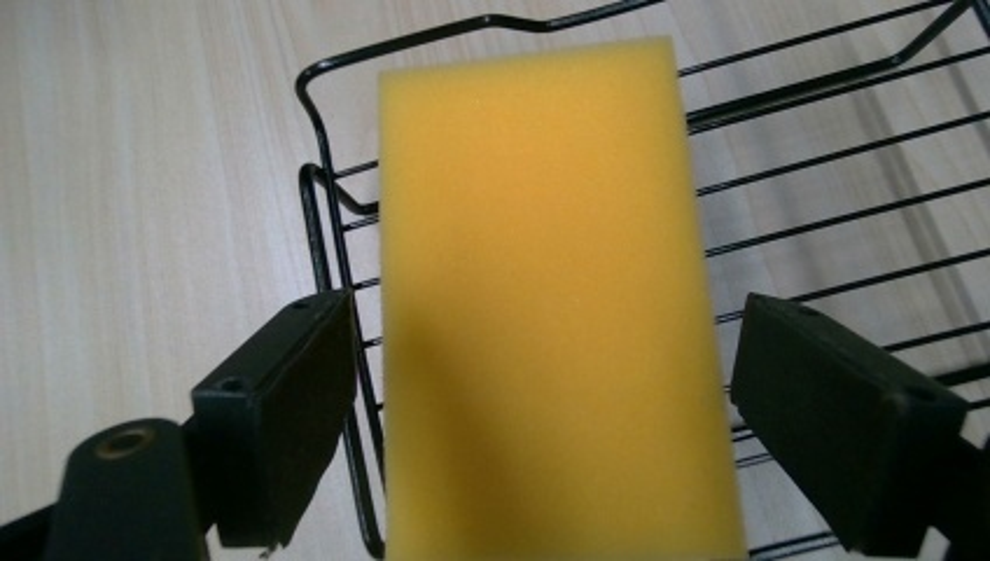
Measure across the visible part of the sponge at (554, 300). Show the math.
Actual size ≈ 6.7 cm
Edge pixels: (384, 304), (709, 298)
Size in pixels = sqrt((709 - 384)^2 + (304 - 298)^2) = 325 px
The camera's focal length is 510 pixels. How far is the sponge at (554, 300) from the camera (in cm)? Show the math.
Distance from the camera = focal length * actual size / size in pixels = 510 * 6.7 / 325 = 10.5 cm
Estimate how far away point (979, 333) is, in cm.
15.6
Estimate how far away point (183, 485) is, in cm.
5.2
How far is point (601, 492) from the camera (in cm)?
9.7
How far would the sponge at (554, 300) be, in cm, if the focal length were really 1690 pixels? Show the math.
Distance from the camera = focal length * actual size / size in pixels = 1690 * 6.7 / 325 = 34.8 cm
